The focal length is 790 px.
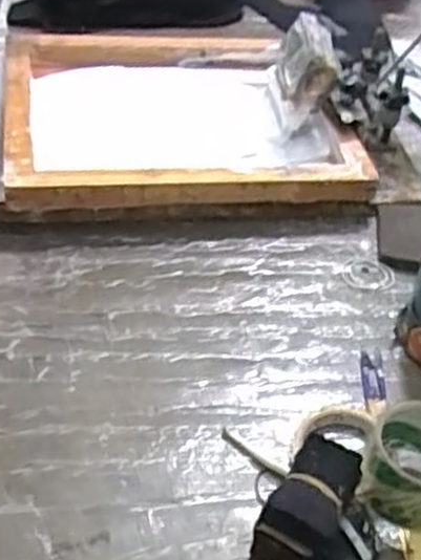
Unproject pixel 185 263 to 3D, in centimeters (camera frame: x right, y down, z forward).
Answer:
(-2.7, -1.7, 86.3)

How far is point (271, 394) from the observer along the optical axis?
72.9cm

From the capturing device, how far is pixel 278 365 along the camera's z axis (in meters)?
0.759

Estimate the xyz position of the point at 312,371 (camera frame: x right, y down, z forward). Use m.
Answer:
(0.098, 0.089, 0.757)

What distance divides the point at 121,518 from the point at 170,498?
0.042 m

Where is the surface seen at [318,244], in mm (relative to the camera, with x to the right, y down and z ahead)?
(124, -40, 903)

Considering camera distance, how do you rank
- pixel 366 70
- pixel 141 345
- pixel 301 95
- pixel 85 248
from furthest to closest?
pixel 366 70 → pixel 301 95 → pixel 85 248 → pixel 141 345

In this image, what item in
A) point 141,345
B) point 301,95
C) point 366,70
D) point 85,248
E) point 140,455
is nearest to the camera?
point 140,455

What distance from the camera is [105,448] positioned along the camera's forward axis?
675 mm

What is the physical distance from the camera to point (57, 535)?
0.615 m

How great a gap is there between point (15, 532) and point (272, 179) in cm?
46.4

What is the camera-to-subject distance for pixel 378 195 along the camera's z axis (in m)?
0.941

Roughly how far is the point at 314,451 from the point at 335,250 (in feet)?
1.191

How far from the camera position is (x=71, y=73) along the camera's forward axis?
1094 millimetres

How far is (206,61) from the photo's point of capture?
1119mm

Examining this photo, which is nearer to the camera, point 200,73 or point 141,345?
point 141,345

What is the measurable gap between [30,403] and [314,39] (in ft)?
1.769

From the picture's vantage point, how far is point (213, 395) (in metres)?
0.724

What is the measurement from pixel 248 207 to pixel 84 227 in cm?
18.6

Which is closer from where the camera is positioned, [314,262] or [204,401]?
[204,401]

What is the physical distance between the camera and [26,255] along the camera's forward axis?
85.8 cm

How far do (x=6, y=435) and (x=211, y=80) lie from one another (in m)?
0.631

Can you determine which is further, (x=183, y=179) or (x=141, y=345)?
(x=183, y=179)
